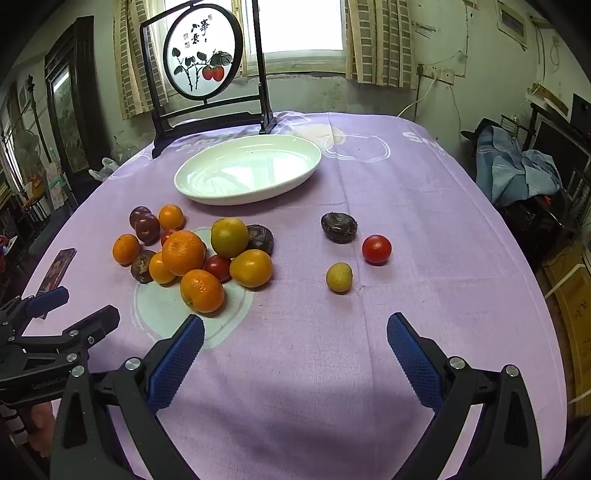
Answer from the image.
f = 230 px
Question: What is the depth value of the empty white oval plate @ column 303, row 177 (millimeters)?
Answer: The depth is 305 mm.

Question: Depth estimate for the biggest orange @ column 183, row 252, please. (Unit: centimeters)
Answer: 19.2 cm from the camera.

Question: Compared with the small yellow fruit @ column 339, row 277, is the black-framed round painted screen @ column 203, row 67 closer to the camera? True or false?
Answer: False

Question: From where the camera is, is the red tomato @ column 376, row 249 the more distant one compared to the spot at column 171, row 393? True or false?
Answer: True

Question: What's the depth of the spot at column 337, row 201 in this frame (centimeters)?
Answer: Roughly 30.9 cm from the viewpoint.

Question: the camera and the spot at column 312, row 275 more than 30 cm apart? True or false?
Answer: False

